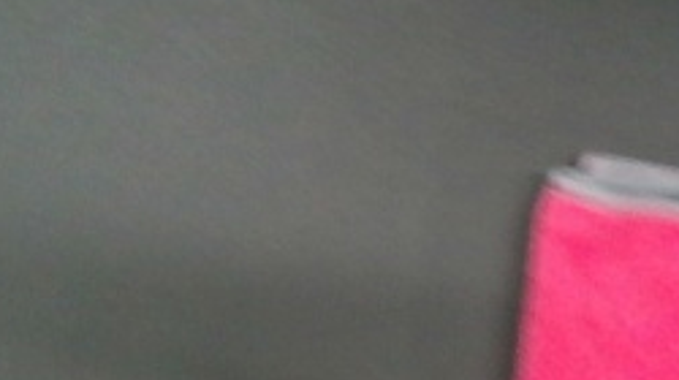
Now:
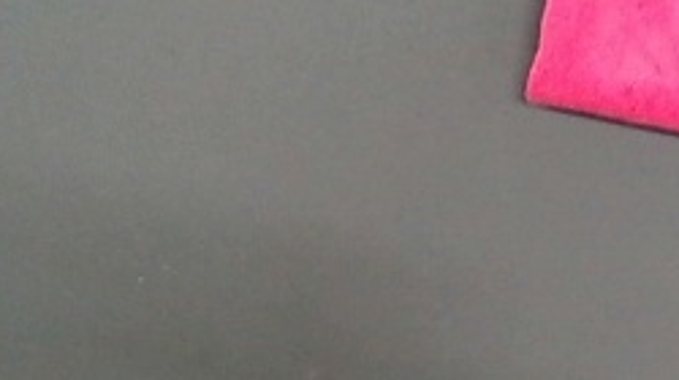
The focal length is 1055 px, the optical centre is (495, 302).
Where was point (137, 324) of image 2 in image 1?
out of view
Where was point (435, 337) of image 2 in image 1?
out of view
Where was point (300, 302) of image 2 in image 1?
out of view
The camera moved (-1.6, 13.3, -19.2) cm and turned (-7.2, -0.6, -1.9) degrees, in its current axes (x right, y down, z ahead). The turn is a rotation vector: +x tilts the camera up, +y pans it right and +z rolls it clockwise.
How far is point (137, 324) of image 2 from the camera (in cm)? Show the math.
Match in image 1: out of view, so can't triangulate
Depth by eye ≈ 60.2 cm
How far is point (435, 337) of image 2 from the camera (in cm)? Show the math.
Match in image 1: out of view, so can't triangulate
Depth by eye ≈ 57.6 cm
